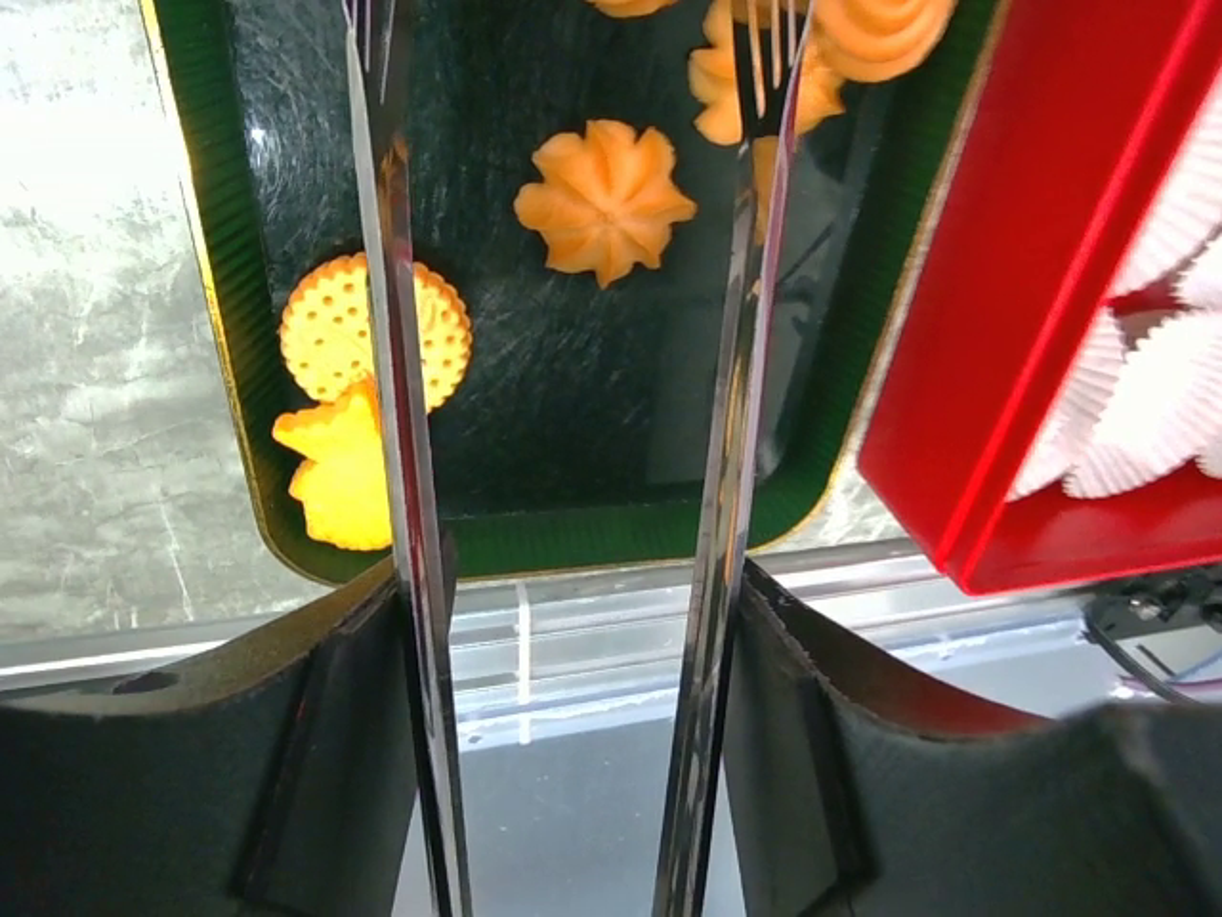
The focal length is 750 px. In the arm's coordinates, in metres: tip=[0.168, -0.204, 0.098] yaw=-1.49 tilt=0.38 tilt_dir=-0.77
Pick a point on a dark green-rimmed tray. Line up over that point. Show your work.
Dark green-rimmed tray: at (569, 438)
Going straight down, the gripper lands at: (505, 351)
Error right in the picture ≈ 0.018 m
Error up in the picture ≈ -0.035 m
Picture right, in the arm's axes = (cos(yaw), sin(yaw)) = (cos(-1.49), sin(-1.49)) = (0.081, -0.997)
Picture up, in the arm's axes = (-sin(yaw), cos(yaw)) = (0.997, 0.081)
Move = error right × picture right + error up × picture up = 0.018 × (0.081, -0.997) + (-0.035) × (0.997, 0.081) = (-0.033, -0.021) m
Target = tip + move = (0.168, -0.204) + (-0.033, -0.021) = (0.135, -0.225) m
Distance to move = √((-0.033)² + (-0.021)²) = 0.039 m
Lined up already (within 0.02 m)? 0.039 ≥ 0.02, so no
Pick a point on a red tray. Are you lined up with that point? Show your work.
Red tray: at (1096, 86)
Going straight down, the gripper lands at: (505, 351)
Error right in the picture ≈ 0.137 m
Error up in the picture ≈ 0.071 m
Picture right, in the arm's axes = (cos(yaw), sin(yaw)) = (cos(-1.49), sin(-1.49)) = (0.081, -0.997)
Picture up, in the arm's axes = (-sin(yaw), cos(yaw)) = (0.997, 0.081)
Move = error right × picture right + error up × picture up = 0.137 × (0.081, -0.997) + 0.071 × (0.997, 0.081) = (0.082, -0.131) m
Target = tip + move = (0.168, -0.204) + (0.082, -0.131) = (0.250, -0.335) m
Distance to move = √(0.082² + (-0.131)²) = 0.155 m
Lined up (within 0.02 m)? 0.155 ≥ 0.02, so no
